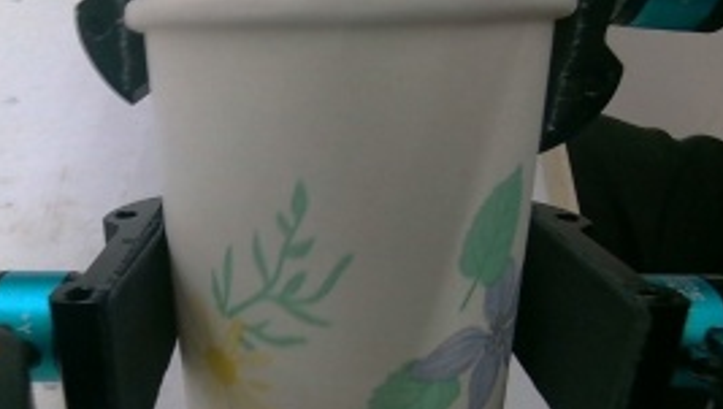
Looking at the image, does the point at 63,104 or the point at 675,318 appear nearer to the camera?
the point at 675,318

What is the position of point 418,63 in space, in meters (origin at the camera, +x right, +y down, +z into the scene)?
(0.006, -0.014, 0.062)

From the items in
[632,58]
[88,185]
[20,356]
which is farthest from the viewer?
[632,58]

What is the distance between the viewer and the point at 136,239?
0.271ft

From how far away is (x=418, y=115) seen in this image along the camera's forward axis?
0.064 m

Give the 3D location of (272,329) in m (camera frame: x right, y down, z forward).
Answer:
(-0.011, 0.015, 0.071)

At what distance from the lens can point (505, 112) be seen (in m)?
0.068

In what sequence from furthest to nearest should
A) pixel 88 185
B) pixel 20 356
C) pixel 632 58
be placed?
pixel 632 58 > pixel 88 185 > pixel 20 356

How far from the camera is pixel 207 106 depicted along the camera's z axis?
0.216 feet

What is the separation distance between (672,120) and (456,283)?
1.063 metres

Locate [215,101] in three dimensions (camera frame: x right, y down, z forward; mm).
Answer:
(-16, -12, 65)

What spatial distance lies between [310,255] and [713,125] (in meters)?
1.106

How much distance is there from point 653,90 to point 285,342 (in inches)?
43.28

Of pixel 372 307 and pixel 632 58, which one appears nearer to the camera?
pixel 372 307

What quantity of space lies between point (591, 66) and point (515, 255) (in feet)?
0.104

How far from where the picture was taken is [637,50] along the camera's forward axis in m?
1.081

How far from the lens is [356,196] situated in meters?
0.065

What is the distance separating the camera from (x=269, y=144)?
0.064m

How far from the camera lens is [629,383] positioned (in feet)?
0.240

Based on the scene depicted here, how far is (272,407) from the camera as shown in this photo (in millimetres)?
75

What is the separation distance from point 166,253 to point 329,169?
37mm

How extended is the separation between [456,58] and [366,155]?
1.4 cm

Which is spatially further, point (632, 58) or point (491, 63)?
point (632, 58)
